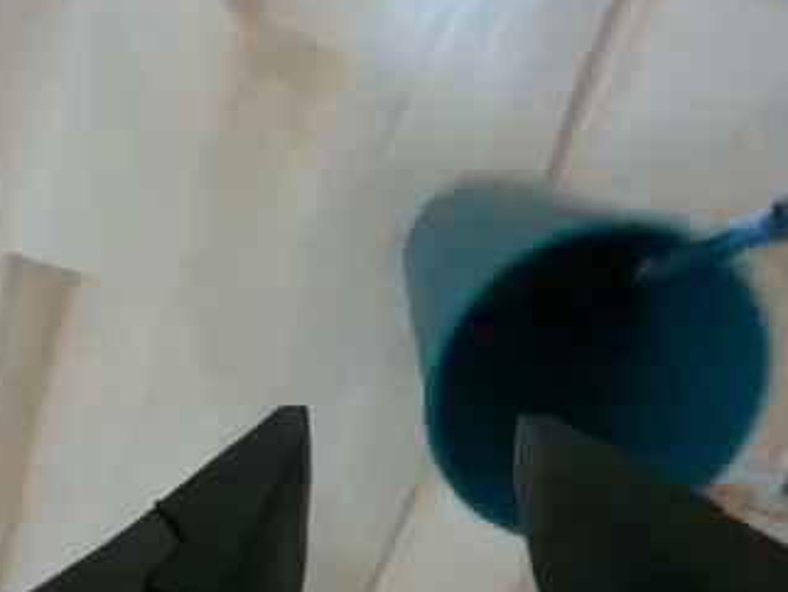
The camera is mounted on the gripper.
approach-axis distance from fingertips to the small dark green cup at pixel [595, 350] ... 13.2 centimetres.
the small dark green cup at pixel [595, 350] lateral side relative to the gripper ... Right.
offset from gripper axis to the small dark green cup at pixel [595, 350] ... 6.8 centimetres right and 4.3 centimetres down.
